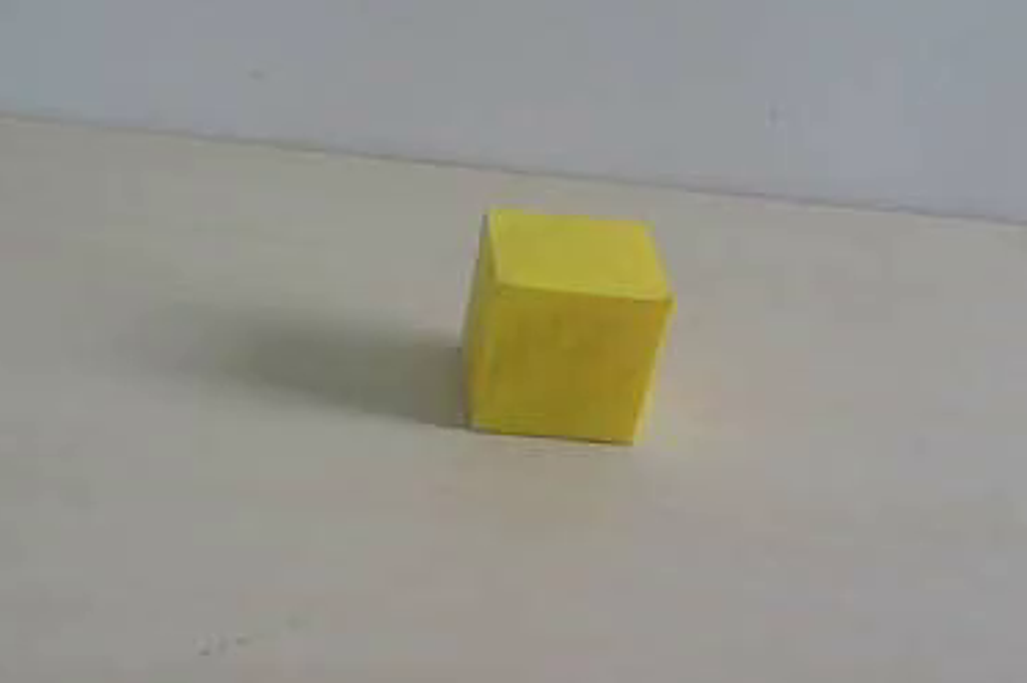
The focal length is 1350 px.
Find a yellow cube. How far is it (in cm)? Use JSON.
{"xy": [565, 326], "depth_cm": 44.7}
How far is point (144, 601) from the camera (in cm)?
38.9
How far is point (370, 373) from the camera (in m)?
0.499
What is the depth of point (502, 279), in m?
0.441
